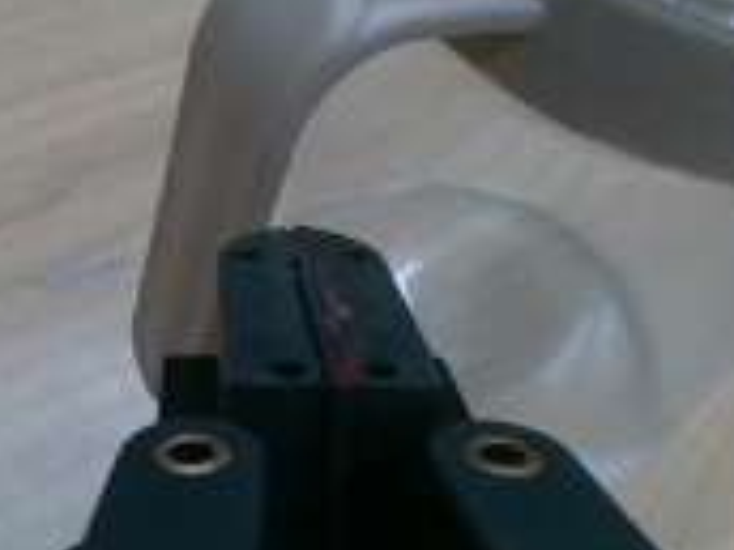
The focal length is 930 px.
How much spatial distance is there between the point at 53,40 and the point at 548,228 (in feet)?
0.39

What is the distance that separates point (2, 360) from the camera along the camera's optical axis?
0.15m

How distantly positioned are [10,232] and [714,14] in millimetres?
128

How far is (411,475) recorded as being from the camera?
7.9cm

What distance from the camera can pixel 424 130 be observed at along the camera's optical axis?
20.2cm

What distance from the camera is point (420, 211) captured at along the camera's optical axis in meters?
0.19

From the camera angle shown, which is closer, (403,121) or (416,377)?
(416,377)

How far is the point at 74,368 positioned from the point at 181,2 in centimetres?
11.4

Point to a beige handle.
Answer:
(236, 108)

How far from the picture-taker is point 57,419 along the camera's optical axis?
14.8 cm

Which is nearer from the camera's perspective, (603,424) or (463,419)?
(463,419)

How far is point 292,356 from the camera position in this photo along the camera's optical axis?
0.275 ft

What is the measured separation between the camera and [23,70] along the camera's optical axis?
0.20m

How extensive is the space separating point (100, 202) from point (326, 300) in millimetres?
100

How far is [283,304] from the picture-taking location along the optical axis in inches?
3.68

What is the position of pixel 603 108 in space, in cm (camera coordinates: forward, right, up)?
(8.7, 2.0, 1.5)

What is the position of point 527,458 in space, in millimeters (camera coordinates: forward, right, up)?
(76, 12, -14)

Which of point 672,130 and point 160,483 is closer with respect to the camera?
point 160,483
